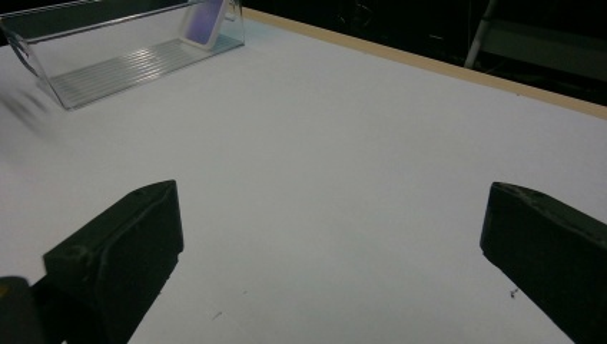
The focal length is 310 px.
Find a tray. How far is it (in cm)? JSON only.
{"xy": [108, 65], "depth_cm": 36.1}
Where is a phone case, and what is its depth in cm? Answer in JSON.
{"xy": [204, 17], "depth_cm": 42.5}
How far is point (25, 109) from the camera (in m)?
0.326
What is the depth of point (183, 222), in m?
0.219
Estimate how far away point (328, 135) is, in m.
0.297
